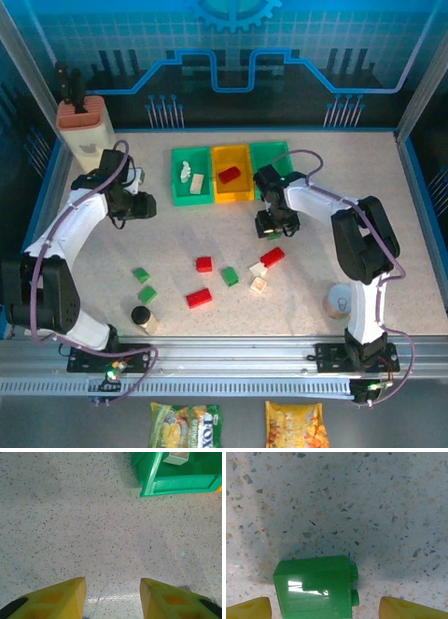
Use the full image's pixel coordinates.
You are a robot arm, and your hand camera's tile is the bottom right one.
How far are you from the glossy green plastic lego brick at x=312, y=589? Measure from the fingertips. About 1.2 cm.
